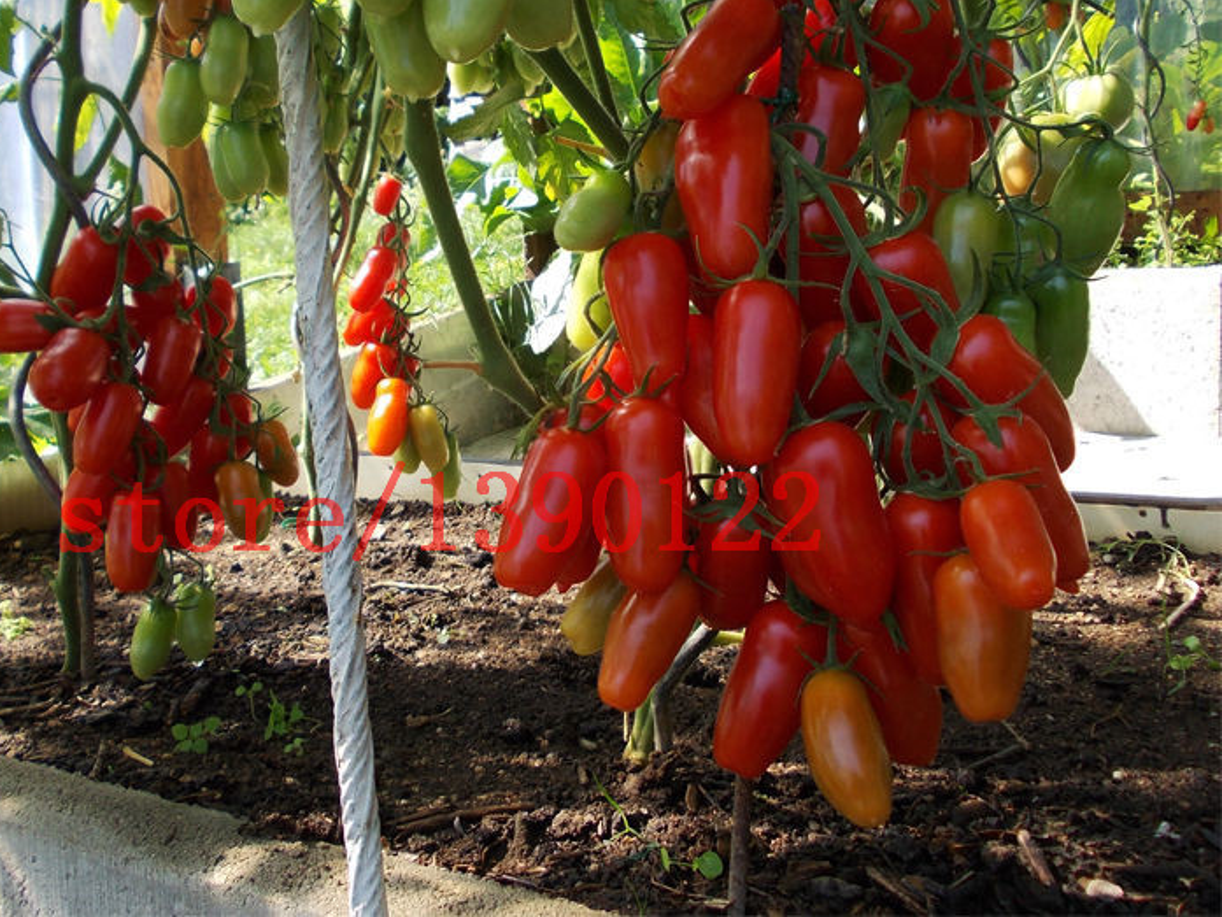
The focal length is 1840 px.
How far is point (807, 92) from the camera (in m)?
0.80
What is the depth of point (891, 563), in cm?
72.3
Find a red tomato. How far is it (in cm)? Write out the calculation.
Pixel: (833, 521)
Endpoints: (809, 426), (861, 621)
Span in pixels = √((861 - 809)² + (621 - 426)²) = 202 px
Physical span ≈ 7.8 cm
Distance = focal length × physical span / span in pixels = 1840 × 7.8 / 202 = 71.0 cm
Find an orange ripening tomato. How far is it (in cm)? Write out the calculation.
Pixel: (979, 642)
Endpoints: (958, 556), (998, 719)
Span in pixels = √((998 - 958)² + (719 - 556)²) = 168 px
Physical span ≈ 6.4 cm
Distance = focal length × physical span / span in pixels = 1840 × 6.4 / 168 = 70.1 cm
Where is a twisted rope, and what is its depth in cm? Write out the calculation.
Pixel: (333, 462)
Endpoints: (298, 13), (369, 910)
Span in pixels = √((369 - 298)² + (910 - 13)²) = 900 px
Physical span ≈ 38.0 cm
Distance = focal length × physical span / span in pixels = 1840 × 38.0 / 900 = 77.7 cm
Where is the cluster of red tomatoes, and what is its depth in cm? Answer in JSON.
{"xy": [810, 409], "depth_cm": 76.8}
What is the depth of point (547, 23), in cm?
70.9
